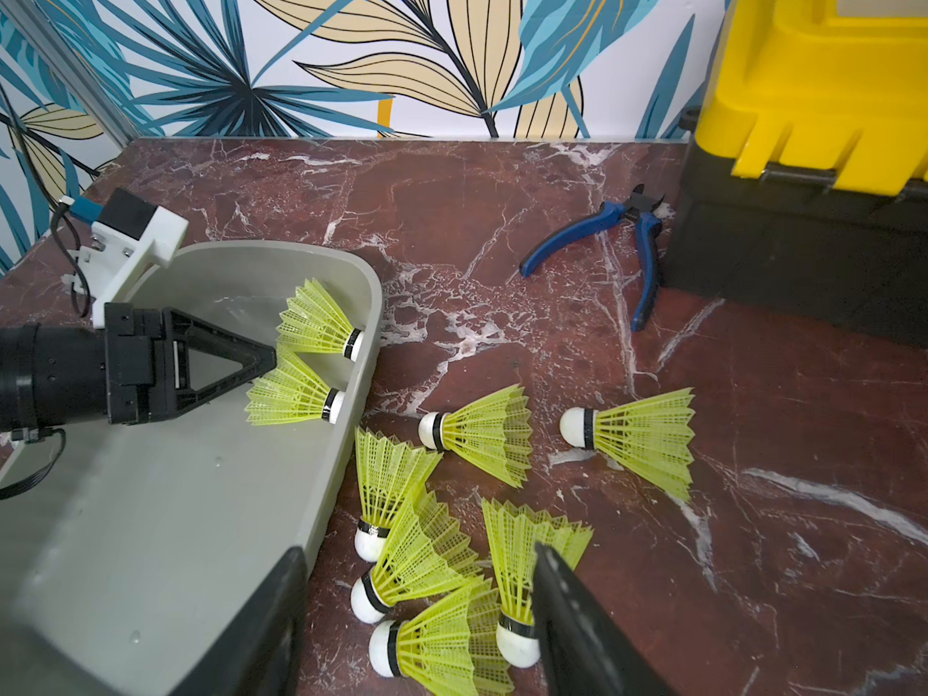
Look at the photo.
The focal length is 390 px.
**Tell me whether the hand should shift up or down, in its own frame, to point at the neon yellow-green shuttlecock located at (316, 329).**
In the tool frame, pointing straight at the neon yellow-green shuttlecock located at (316, 329) requires the gripper to move down.

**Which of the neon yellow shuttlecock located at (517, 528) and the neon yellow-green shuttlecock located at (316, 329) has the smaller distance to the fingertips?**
Out of the neon yellow shuttlecock located at (517, 528) and the neon yellow-green shuttlecock located at (316, 329), the TCP is closer to the neon yellow shuttlecock.

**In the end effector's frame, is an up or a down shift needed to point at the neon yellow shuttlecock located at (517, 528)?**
In the end effector's frame, the vertical direction toward the neon yellow shuttlecock located at (517, 528) is down.

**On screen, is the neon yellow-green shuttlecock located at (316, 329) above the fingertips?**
Yes.

